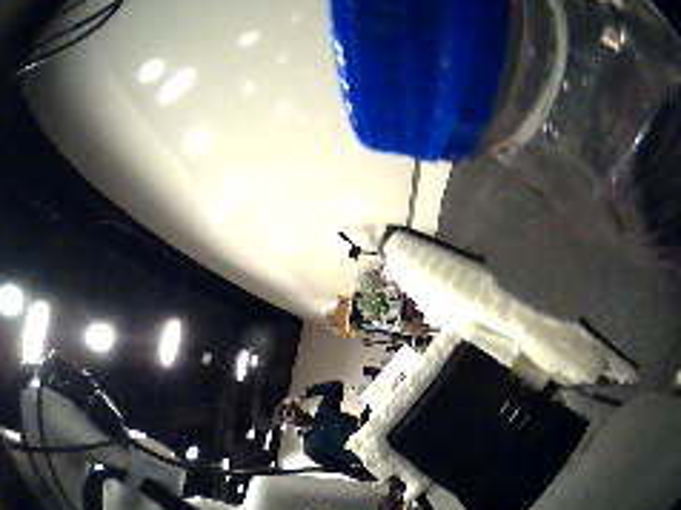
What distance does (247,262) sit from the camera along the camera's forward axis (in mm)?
2385

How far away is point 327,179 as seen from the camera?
1.058 metres

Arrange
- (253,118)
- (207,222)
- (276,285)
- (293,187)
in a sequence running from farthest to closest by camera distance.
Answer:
(276,285)
(207,222)
(293,187)
(253,118)

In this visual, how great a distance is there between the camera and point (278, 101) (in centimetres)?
71.2

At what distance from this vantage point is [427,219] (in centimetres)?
116.3

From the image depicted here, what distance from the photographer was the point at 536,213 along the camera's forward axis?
0.745 feet

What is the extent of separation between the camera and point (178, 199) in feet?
4.729

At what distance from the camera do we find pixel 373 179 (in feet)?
3.254

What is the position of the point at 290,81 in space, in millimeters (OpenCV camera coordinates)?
(-181, -590, 630)

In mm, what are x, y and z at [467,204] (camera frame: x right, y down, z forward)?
(367, -150, 572)

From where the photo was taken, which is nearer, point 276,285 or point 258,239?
point 258,239

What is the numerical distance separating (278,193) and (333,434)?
1697 mm

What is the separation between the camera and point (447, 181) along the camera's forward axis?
0.883 meters

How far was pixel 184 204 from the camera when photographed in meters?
1.512

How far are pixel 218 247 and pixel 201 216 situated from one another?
2.023 ft

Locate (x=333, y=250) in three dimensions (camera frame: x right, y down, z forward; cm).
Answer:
(-5.7, -3.5, 174.5)

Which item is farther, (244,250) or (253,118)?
(244,250)

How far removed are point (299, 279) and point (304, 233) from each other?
109.4 cm

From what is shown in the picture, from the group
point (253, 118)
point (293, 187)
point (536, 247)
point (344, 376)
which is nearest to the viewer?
point (536, 247)

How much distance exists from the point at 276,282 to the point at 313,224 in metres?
1.673

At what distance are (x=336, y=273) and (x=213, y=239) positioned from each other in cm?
126.3

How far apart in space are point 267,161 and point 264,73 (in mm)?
454

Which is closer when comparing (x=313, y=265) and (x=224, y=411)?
(x=313, y=265)
